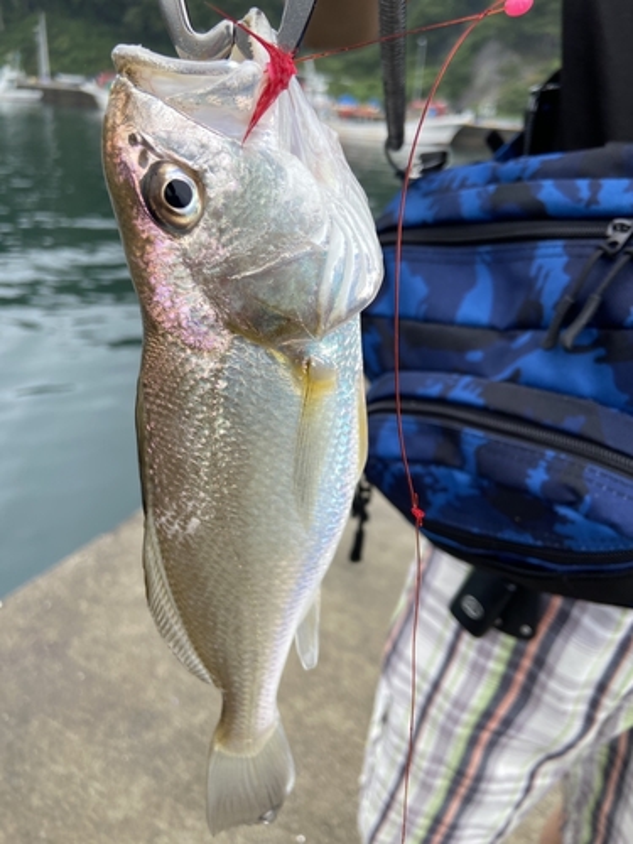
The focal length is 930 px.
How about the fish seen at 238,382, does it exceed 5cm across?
yes
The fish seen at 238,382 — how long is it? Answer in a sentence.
It's about 25.0cm long.
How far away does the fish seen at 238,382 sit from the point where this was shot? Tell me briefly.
Estimated at 29.0cm.
